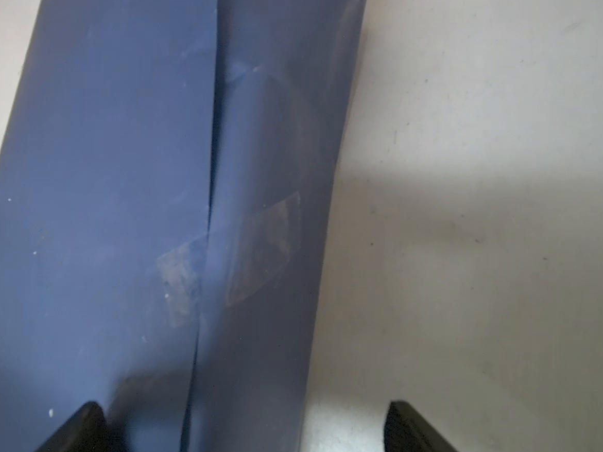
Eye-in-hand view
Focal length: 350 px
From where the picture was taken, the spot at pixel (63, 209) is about 10 centimeters away.
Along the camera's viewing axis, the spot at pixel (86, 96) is 11 centimeters out.
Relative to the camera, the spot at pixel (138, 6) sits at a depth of 10 centimeters.
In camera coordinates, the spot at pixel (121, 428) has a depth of 8 centimeters.
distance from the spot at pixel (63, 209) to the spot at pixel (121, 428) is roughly 7 centimeters
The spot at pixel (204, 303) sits 8 centimeters from the camera.
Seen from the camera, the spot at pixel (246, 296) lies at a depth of 9 centimeters.
